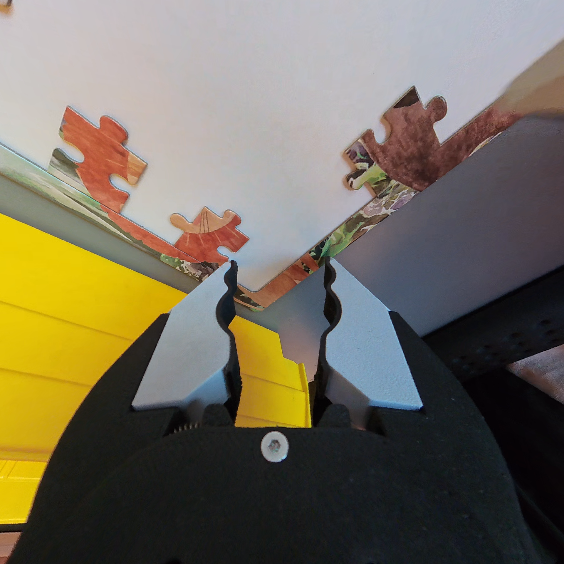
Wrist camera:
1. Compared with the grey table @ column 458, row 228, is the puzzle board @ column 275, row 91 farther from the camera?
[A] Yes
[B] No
B
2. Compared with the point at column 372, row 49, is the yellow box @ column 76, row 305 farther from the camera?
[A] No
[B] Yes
B
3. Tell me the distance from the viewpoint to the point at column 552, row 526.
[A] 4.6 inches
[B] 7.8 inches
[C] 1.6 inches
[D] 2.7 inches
B
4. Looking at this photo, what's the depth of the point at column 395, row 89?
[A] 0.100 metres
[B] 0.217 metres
A
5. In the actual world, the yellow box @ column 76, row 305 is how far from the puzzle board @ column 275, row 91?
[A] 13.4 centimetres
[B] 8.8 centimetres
A
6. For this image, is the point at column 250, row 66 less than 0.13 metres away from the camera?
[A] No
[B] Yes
B
